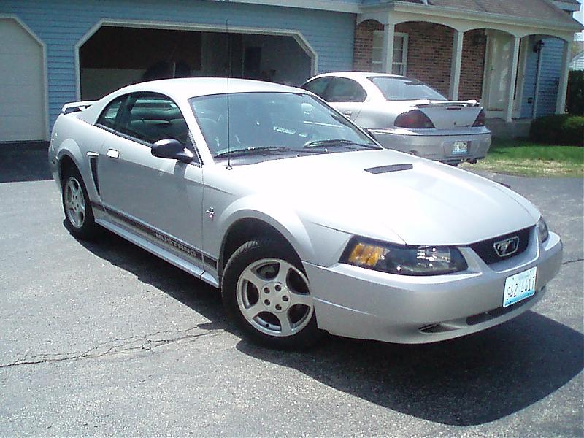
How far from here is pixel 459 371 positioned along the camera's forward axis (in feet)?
12.4

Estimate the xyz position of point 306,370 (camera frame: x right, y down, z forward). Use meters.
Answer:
(0.08, 0.85, 3.74)

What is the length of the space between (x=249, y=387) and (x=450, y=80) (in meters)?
15.9

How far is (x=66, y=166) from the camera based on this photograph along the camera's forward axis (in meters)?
6.32

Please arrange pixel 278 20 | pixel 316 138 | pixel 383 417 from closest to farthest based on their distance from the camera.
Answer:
pixel 383 417 → pixel 316 138 → pixel 278 20

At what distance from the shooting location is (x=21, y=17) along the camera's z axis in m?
12.0

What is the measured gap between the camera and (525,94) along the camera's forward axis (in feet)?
69.1

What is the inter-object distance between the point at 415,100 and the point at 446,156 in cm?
114

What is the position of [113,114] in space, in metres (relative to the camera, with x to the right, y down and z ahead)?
(-1.55, -0.90, 5.77)

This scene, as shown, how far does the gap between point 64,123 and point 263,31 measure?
9169 mm

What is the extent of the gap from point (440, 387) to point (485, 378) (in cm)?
30

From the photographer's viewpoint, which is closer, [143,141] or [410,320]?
[410,320]

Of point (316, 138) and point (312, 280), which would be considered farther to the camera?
point (316, 138)

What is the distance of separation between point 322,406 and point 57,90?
1092 centimetres

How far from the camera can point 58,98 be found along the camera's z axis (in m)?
12.7

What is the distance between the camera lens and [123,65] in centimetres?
2045

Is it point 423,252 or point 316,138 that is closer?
point 423,252

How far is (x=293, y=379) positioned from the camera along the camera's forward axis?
3623 millimetres

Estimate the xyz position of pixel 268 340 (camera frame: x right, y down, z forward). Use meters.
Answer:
(-0.14, 0.72, 3.95)

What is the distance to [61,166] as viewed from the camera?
21.0 ft

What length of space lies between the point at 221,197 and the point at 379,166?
1065mm

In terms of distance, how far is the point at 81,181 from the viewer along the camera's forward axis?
6004 millimetres

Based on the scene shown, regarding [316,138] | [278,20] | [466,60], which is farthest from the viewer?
[466,60]
